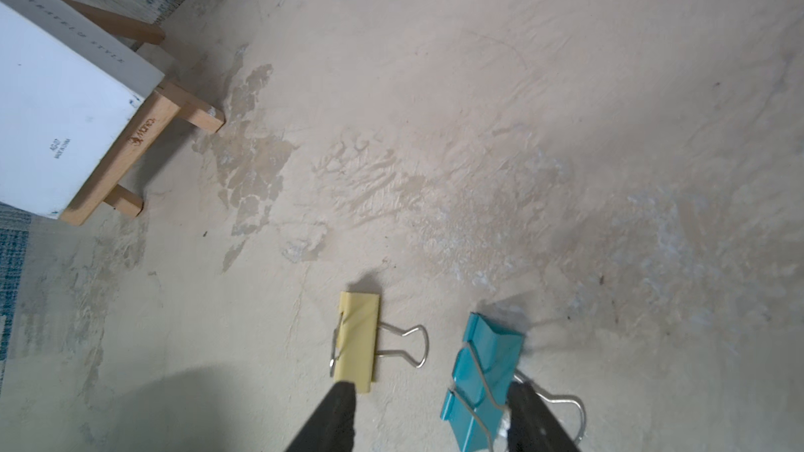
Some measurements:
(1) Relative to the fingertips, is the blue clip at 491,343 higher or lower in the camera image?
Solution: Higher.
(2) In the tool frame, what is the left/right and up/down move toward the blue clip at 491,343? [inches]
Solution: Right 1.0 in, then down 1.1 in.
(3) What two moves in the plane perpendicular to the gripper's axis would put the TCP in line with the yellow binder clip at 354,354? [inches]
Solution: Left 1.7 in, then down 2.4 in.
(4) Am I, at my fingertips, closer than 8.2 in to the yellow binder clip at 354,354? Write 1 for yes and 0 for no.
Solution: 1
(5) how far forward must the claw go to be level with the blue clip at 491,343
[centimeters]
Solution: 4.9 cm.
